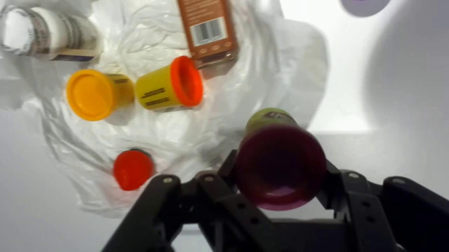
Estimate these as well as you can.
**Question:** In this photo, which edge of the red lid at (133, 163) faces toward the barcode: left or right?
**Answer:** right

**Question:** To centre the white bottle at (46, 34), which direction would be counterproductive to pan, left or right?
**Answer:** right

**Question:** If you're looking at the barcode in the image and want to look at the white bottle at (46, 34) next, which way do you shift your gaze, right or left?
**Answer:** left

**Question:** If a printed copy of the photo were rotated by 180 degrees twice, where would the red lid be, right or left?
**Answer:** left

